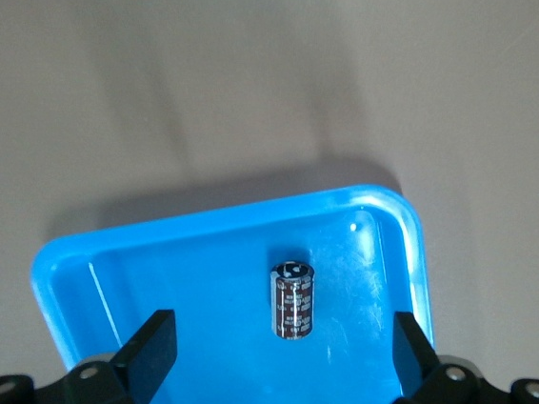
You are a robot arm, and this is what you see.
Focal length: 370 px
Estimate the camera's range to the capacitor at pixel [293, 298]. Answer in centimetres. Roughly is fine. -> 25
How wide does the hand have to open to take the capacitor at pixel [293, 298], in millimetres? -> 28
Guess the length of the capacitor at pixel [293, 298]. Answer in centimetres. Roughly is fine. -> 5
